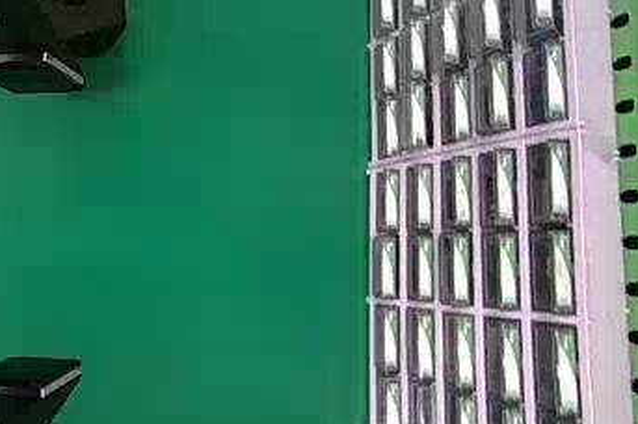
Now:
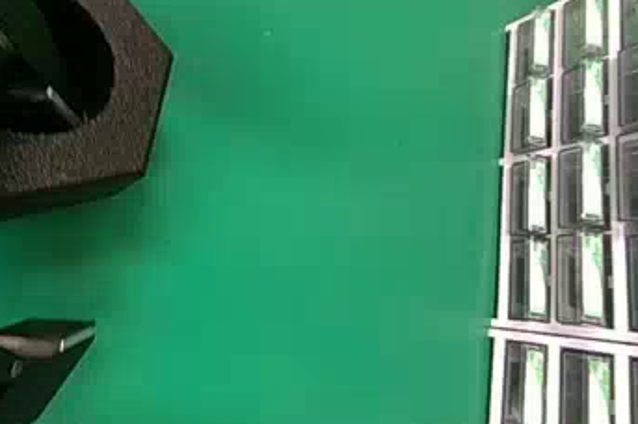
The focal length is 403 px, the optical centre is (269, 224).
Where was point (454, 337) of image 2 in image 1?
[339, 175]
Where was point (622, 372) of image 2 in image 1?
[436, 172]
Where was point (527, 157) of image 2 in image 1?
[383, 38]
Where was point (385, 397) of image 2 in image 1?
[289, 213]
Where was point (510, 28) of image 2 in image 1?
out of view
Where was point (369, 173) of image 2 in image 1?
[259, 58]
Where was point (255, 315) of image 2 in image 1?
[187, 157]
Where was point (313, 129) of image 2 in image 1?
[211, 27]
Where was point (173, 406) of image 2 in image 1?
[140, 214]
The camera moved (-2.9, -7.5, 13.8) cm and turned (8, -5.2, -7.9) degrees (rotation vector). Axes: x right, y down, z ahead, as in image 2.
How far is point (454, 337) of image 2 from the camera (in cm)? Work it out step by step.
In image 1: (339, 175)
Lens distortion: small
With the camera's turn undone = (339, 175) rotated by (-8, 5.2, 7.9) degrees = (379, 244)
Disparity in y = 244 - 337 = -93 px
Pixels from centre = 244 - 224 = 20 px
Depth = (focal length * move down - pixels from centre * move ahead) / disparity = (403 * (-7.5) - 20 * 13.8) / (-93) = (-3022.5 - 276) / (-93) = -3298.5 / (-93) = 35.5 cm
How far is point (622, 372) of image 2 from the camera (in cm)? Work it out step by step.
In image 1: (436, 172)
Lens distortion: small
With the camera's turn undone = (436, 172) rotated by (-8, 5.2, 7.9) degrees = (482, 254)
Disparity in x = 482 - 622 = -140 px
Pixels from centre = 482 - 269 = 213 px
Depth = (focal length * move right - pixels from centre * move ahead) / disparity = (403 * (-2.9) - 213 * 13.8) / (-140) = (-1168.7 - 2939.4) / (-140) = -4108.1 / (-140) = 29.3 cm
